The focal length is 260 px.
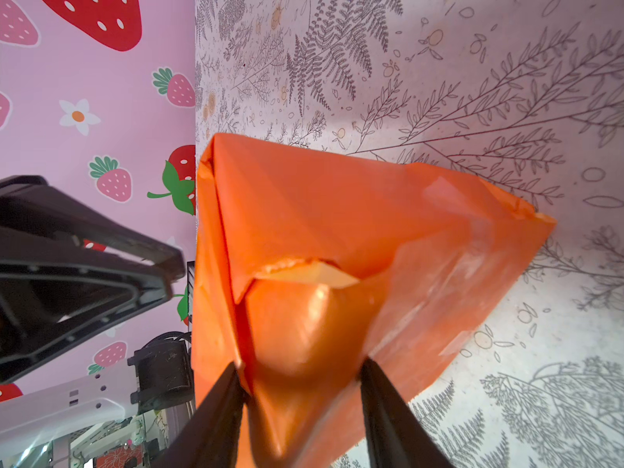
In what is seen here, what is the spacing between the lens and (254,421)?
0.083m

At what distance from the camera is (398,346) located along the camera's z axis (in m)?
0.102

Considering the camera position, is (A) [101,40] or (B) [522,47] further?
(A) [101,40]

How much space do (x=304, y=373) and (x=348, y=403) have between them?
0.035 m

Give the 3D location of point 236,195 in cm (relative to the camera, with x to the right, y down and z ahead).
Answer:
(-2.6, -1.2, 8.7)

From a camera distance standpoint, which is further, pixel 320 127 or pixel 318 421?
pixel 320 127

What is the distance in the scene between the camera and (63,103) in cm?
48.3

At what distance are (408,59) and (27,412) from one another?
50.8cm

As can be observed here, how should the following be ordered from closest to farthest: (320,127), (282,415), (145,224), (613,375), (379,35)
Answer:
(282,415)
(613,375)
(379,35)
(320,127)
(145,224)

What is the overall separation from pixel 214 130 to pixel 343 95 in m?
0.336

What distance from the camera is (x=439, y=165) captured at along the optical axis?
0.165 meters

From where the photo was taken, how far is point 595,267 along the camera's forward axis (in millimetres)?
117

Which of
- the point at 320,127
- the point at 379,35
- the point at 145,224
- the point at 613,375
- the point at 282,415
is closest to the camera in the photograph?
the point at 282,415

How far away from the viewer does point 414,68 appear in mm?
173

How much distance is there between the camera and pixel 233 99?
40.2cm

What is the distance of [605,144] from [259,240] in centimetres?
14.7

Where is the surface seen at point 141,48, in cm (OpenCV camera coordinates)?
(-36.0, -36.6, 53.4)

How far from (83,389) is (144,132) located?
0.476 meters

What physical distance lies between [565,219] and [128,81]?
0.714 meters

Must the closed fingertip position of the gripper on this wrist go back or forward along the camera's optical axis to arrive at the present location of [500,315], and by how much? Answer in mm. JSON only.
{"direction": "forward", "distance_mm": 50}

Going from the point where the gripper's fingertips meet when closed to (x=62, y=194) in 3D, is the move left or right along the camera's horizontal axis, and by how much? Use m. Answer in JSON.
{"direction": "left", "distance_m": 0.115}

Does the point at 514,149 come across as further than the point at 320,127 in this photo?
No

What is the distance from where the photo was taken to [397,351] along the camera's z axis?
0.105 m

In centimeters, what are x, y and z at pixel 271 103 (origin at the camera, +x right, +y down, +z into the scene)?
(-5.0, -14.8, 31.5)

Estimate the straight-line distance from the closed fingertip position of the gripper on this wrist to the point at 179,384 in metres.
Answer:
0.375

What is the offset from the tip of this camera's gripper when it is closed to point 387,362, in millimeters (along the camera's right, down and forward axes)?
(32, -2, 8)

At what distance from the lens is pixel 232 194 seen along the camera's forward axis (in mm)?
88
